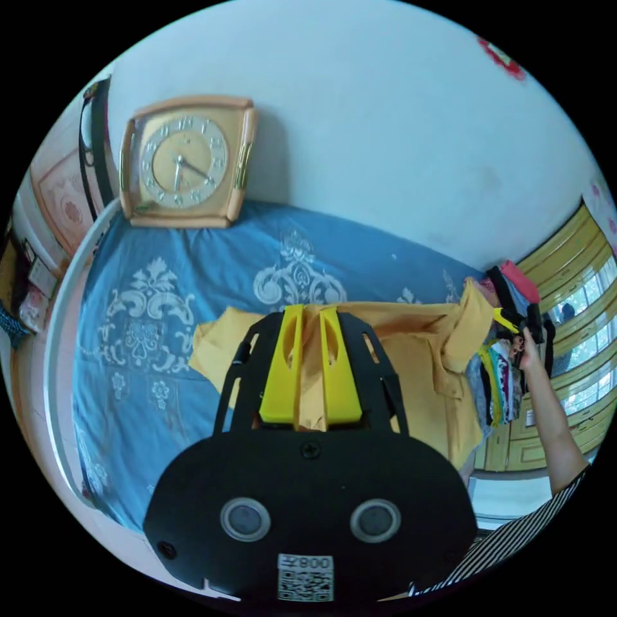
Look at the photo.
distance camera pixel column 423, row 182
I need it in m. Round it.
0.40 m
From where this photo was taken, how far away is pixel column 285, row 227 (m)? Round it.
0.44 m
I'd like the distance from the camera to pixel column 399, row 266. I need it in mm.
526 mm
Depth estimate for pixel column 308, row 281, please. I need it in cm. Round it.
40 cm
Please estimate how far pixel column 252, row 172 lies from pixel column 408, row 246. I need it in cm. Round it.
58 cm
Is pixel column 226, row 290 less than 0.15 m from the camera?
no
